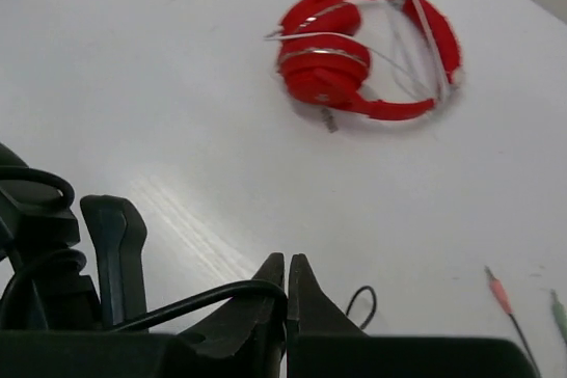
The location of the red headphones near x=323, y=68: how do I move the earcup near x=340, y=56 there, using the camera's left/right, up/down and forward/back? Measure in cm. Left: 1.5 cm, down: 1.0 cm, forward: 0.3 cm.
Is the width of the earcup too great for fingers that open to 20 cm? Write 1 for yes and 0 for no. 0
